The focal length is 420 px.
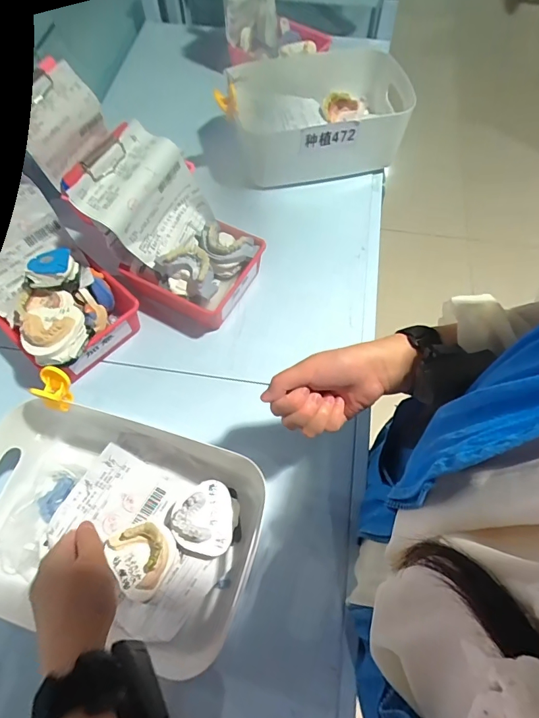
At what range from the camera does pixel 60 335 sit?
1.742 feet

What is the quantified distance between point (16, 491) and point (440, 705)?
0.483 m

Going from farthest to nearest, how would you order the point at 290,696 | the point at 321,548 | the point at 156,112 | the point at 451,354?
1. the point at 156,112
2. the point at 321,548
3. the point at 290,696
4. the point at 451,354

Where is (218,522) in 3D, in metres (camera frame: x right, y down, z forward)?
(-0.059, 0.189, 0.491)

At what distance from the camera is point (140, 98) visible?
1.173m

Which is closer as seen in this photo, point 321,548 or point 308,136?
point 321,548

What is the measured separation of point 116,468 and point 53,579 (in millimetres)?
198

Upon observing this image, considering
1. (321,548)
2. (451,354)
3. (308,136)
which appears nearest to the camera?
(451,354)

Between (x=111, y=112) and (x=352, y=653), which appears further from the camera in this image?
(x=111, y=112)

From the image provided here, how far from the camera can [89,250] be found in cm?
78.1

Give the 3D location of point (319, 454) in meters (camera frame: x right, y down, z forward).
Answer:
(0.066, 0.127, 0.562)

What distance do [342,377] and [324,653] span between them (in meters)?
0.318

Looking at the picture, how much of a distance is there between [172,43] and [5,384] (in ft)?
2.942

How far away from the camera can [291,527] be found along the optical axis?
528 millimetres

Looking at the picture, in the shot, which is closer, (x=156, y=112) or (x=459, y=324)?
(x=459, y=324)

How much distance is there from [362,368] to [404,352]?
0.147ft

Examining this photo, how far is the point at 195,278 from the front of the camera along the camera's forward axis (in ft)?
1.956

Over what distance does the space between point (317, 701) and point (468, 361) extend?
38.7cm

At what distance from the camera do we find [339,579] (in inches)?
19.91

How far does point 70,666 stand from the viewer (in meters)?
0.272

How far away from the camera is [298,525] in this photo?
530mm

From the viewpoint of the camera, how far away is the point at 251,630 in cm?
47.7

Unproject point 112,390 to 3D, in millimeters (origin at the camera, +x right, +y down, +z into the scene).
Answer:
(-222, 44, 600)
